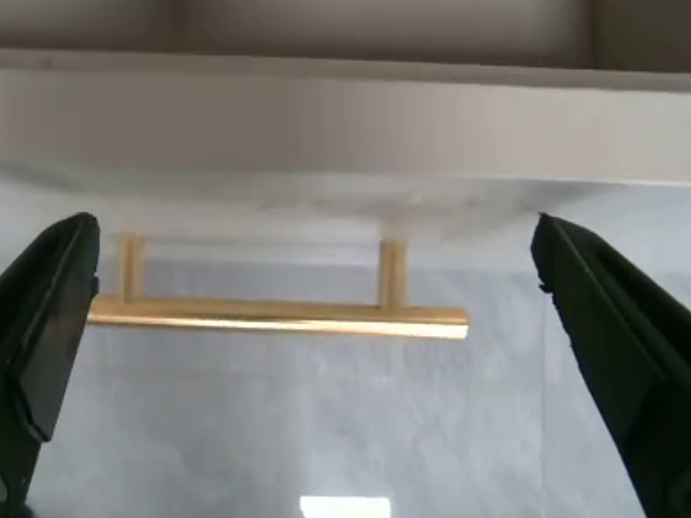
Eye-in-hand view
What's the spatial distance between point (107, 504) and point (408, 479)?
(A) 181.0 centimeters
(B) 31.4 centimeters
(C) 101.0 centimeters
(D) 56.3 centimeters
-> B
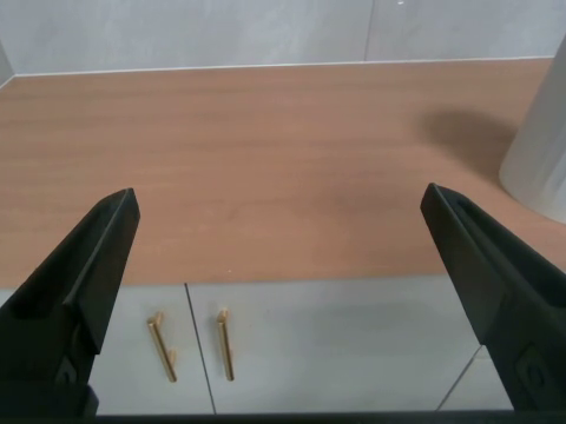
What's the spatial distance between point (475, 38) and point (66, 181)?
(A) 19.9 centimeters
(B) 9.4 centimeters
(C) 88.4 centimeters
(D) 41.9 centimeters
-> C
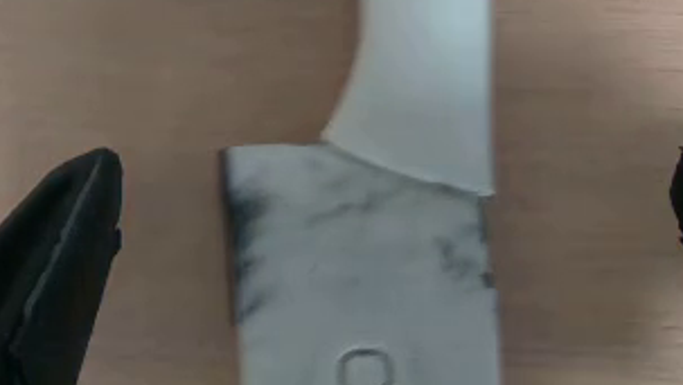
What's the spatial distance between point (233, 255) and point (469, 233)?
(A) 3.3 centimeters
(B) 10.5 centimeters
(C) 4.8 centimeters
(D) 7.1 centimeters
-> C
